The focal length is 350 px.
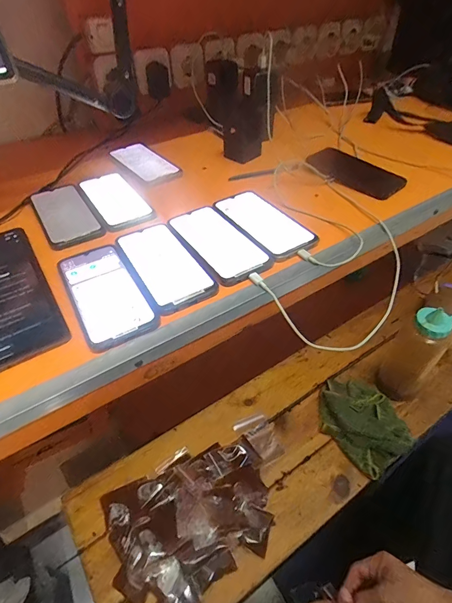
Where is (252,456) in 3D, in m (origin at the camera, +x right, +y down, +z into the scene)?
(0.051, 0.292, 0.654)

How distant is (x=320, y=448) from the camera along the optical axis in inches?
26.49

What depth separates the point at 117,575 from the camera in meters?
0.538

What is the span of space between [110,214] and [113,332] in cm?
25.0

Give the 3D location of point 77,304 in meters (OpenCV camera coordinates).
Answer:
(-0.171, 0.003, 0.401)

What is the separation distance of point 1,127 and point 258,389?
78.8cm

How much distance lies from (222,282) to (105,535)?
47.6 cm

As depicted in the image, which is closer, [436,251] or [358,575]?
[358,575]

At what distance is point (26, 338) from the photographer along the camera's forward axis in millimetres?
370

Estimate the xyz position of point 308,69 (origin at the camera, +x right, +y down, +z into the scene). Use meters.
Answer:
(0.203, -0.571, 0.856)

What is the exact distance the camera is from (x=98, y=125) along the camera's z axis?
31.18 inches

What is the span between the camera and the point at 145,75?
2.398ft

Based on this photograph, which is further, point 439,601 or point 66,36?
point 66,36

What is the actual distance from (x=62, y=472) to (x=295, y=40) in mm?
1143

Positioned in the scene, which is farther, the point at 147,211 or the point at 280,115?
the point at 280,115

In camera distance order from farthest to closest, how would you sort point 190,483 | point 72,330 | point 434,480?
point 434,480, point 190,483, point 72,330

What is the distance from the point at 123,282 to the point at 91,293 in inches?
1.54

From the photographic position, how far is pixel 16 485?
2.103 feet

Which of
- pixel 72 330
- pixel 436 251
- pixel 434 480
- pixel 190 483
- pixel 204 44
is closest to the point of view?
pixel 72 330

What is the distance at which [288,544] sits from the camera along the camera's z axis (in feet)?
1.829

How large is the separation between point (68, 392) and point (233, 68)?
70.8 centimetres

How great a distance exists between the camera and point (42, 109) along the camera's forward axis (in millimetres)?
750

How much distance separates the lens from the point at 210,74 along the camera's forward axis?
2.380 feet
